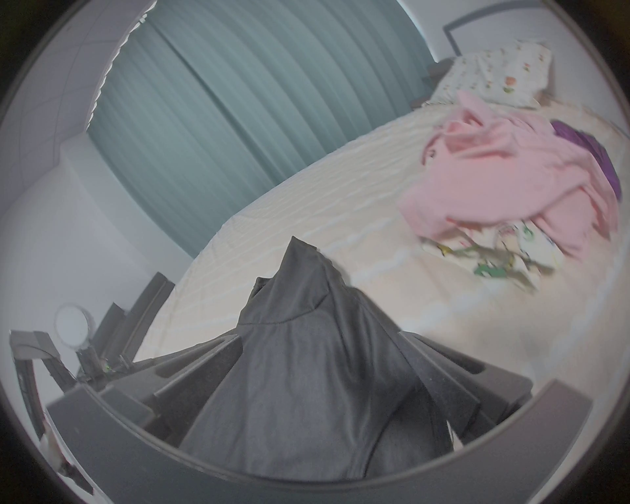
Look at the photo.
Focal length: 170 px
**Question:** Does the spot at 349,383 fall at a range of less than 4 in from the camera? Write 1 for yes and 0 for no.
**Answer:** 0

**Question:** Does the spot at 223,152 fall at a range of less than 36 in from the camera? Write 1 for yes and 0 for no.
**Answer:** 0

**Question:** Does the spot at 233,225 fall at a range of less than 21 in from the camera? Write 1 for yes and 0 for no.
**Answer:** 0

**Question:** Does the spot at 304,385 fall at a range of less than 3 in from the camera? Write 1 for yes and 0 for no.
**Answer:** 0

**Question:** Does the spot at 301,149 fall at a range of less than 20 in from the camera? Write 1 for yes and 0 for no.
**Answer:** 0

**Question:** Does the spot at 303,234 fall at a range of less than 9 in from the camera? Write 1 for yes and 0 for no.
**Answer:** 0

